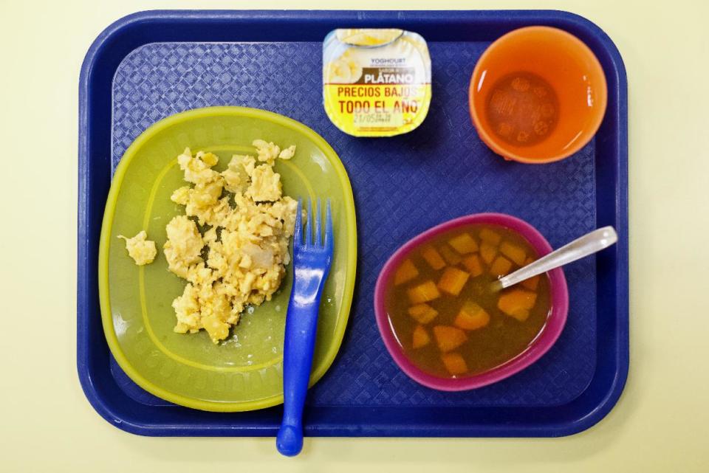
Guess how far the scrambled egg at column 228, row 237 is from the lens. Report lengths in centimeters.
Roughly 46.3 centimeters.
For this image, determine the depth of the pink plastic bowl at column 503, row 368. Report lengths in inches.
Maybe 17.6 inches.
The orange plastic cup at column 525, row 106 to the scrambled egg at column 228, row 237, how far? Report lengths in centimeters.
It comes to 20.0 centimeters.
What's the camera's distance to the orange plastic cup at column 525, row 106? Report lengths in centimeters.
It's roughly 45.2 centimeters from the lens.
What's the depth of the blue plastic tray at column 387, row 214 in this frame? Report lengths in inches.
Around 18.8 inches.
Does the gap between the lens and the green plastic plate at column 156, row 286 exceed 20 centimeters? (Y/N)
Y.
